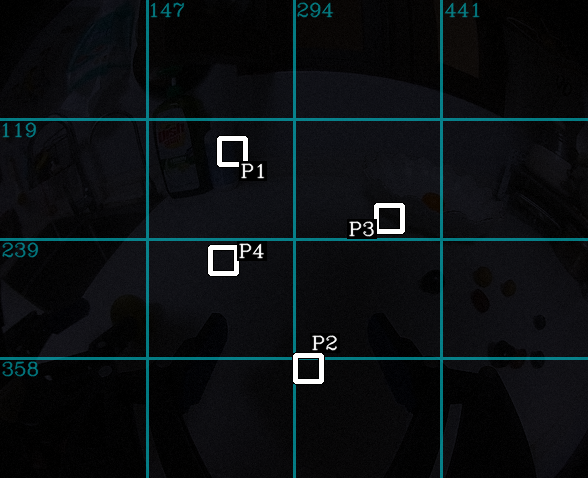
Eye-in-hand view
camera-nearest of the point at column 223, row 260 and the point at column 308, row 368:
The point at column 308, row 368
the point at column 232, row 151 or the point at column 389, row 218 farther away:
The point at column 232, row 151
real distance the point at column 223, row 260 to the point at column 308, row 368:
17.3 centimetres
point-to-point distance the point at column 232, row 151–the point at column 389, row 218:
32.6 centimetres
